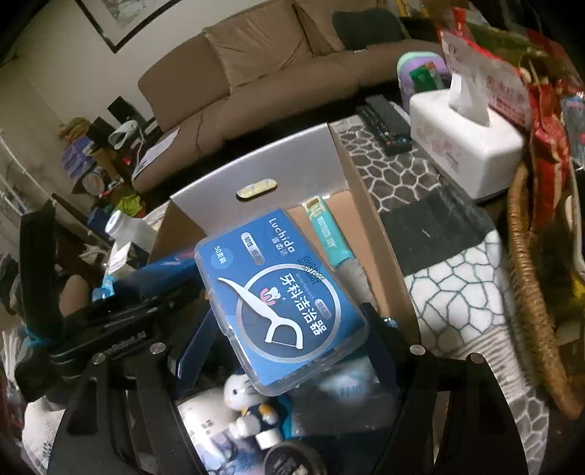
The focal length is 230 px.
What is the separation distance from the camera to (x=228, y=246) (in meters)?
0.116

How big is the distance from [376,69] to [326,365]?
103.2 cm

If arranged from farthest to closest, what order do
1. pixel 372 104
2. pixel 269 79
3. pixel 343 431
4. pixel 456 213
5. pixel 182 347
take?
pixel 269 79 > pixel 372 104 > pixel 456 213 > pixel 343 431 > pixel 182 347

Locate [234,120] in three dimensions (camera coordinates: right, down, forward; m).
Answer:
(-0.226, -0.515, 0.836)

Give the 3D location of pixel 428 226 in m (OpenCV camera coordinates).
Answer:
(0.172, -0.020, 0.237)

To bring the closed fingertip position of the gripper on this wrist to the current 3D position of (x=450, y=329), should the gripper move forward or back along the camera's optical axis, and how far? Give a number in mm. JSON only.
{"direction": "forward", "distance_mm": 39}

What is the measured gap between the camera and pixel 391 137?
321mm

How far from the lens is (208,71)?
1024mm

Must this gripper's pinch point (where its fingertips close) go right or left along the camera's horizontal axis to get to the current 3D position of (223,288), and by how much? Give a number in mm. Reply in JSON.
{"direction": "left", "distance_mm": 32}

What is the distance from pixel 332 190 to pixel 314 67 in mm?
889

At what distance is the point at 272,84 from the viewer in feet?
2.768

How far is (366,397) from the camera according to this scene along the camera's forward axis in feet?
0.381

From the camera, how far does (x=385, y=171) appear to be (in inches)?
12.25

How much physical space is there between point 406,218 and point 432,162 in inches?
4.26

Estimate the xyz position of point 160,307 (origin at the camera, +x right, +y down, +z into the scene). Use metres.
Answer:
(-0.081, 0.041, 0.123)

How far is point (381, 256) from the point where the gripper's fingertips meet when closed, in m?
0.093

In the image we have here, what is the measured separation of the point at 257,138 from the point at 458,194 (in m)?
0.838

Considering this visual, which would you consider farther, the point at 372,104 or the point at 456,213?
the point at 372,104

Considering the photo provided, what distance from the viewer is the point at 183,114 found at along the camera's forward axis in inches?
47.53

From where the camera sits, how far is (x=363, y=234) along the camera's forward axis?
267mm

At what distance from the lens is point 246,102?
83.8 cm

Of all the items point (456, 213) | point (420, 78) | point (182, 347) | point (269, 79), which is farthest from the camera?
point (269, 79)

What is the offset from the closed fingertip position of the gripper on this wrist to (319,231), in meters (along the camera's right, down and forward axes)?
(0.036, -0.050, 0.139)

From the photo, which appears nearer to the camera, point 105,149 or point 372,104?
point 372,104

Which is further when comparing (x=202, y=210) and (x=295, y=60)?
(x=295, y=60)

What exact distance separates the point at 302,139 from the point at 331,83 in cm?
70.8

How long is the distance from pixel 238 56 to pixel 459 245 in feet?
4.463
